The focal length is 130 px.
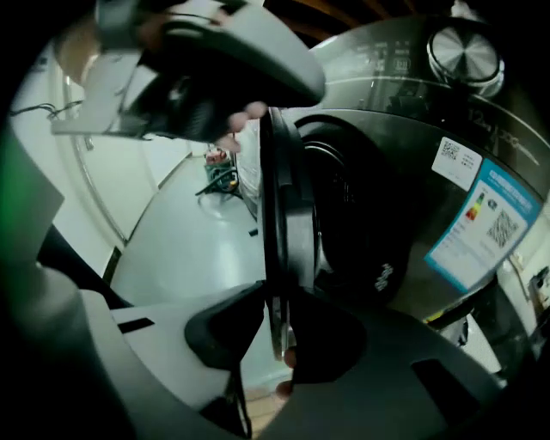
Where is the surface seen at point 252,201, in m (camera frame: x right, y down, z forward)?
(-0.193, -0.152, 0.966)

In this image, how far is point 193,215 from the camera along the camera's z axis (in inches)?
43.33

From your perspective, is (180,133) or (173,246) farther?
(173,246)

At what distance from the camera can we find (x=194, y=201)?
4.170 ft

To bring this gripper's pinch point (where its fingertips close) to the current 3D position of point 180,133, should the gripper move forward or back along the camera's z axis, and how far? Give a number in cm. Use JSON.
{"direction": "back", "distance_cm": 3.0}

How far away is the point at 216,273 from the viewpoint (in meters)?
0.705

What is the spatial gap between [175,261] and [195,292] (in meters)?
0.295

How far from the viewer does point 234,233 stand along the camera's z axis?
37.72 inches

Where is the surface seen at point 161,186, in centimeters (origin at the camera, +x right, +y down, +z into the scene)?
(-178.7, -54.6, 156.1)

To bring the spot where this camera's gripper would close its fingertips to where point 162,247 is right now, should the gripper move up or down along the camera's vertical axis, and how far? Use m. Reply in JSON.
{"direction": "down", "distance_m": 0.149}

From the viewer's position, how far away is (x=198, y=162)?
7.758ft

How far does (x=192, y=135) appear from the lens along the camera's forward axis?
0.269 ft

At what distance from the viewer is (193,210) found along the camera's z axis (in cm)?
115.0

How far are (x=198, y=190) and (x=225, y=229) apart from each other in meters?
0.878

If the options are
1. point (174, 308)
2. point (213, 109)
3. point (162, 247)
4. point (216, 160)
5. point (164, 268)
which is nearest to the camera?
point (213, 109)

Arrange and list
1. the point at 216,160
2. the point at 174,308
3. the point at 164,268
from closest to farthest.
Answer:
1. the point at 174,308
2. the point at 164,268
3. the point at 216,160

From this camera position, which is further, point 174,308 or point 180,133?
point 174,308

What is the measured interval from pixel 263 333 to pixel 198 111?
2.330 ft

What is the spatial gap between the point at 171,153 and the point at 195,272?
2688 millimetres

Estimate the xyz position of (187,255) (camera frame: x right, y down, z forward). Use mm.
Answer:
(-620, 235, 777)

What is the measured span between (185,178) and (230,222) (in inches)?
58.47

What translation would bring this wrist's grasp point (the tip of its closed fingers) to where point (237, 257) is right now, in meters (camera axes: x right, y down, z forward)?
(-0.251, 0.177, 0.694)

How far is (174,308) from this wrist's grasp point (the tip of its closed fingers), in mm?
793

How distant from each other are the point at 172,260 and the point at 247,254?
541 mm

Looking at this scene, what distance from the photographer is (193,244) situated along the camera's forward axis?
33.66 inches

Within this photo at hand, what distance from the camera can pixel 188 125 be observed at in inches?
2.90

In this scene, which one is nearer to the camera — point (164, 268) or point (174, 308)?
point (174, 308)
